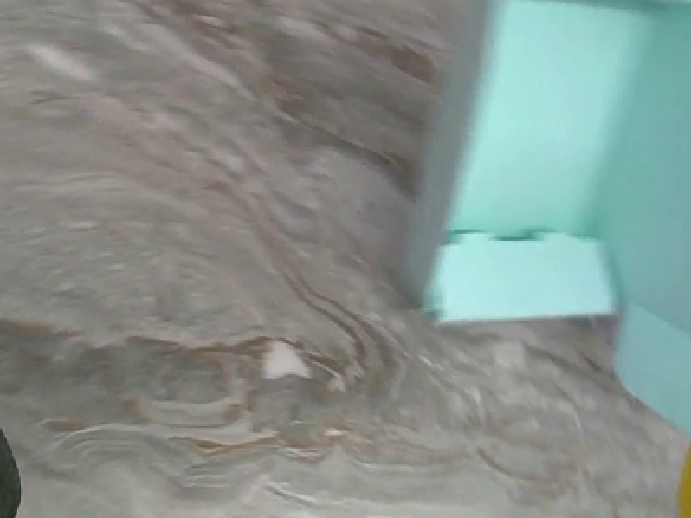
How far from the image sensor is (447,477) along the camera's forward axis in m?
0.316

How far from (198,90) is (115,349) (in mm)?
150

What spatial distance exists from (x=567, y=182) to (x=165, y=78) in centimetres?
21.0

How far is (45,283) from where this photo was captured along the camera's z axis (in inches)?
10.58

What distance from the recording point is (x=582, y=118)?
12.34 inches

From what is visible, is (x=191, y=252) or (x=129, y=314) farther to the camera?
(x=191, y=252)

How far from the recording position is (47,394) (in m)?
0.250

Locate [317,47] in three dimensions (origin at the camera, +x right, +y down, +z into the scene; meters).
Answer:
(-0.017, -0.131, 0.415)

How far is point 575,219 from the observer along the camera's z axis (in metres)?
0.346

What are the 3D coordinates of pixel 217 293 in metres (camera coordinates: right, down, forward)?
(-0.057, 0.015, 0.304)

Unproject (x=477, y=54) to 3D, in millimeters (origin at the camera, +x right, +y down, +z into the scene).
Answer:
(51, -80, 263)

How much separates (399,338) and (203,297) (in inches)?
3.95

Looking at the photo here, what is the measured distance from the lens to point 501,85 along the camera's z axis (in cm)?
29.1

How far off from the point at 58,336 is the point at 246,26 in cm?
21.9

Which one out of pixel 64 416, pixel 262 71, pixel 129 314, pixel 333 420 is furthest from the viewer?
pixel 262 71

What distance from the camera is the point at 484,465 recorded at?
32.9 centimetres

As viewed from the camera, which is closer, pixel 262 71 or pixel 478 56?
pixel 478 56

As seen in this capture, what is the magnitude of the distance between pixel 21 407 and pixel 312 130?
20.9cm

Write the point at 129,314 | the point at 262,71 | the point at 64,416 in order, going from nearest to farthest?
the point at 64,416, the point at 129,314, the point at 262,71

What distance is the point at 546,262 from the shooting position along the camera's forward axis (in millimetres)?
337

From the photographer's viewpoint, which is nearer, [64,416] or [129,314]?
[64,416]

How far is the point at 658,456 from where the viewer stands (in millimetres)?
388
